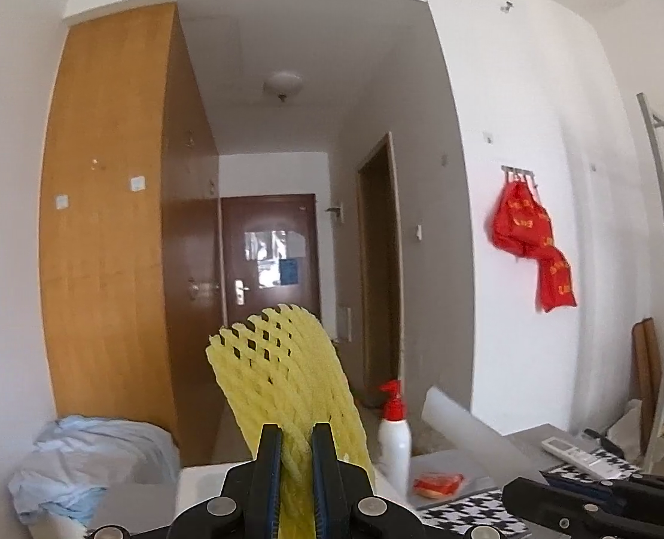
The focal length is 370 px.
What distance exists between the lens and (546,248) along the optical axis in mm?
1459

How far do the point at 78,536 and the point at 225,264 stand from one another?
3234 millimetres

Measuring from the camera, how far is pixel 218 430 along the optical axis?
2.420 meters

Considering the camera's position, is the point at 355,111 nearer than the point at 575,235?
No

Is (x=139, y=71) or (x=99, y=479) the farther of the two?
(x=139, y=71)

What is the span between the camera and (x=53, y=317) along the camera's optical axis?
1220mm

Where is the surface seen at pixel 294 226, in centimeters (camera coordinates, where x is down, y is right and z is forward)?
(-47.1, -39.9, 400.0)

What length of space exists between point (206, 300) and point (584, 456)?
2.460 meters

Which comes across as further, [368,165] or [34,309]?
[368,165]

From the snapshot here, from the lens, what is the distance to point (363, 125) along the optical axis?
2.834 metres

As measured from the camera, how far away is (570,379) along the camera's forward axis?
1.609 metres

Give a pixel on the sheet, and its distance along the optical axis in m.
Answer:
[465,425], 0.172 m

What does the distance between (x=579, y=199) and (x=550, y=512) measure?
6.767ft

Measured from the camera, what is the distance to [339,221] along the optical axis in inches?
148.26

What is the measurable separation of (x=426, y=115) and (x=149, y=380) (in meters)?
1.839

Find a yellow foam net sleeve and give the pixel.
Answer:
(292, 395)

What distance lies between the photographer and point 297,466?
105 millimetres

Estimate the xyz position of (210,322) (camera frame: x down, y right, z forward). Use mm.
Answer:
(390, -912, 2655)

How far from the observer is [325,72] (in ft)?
7.865
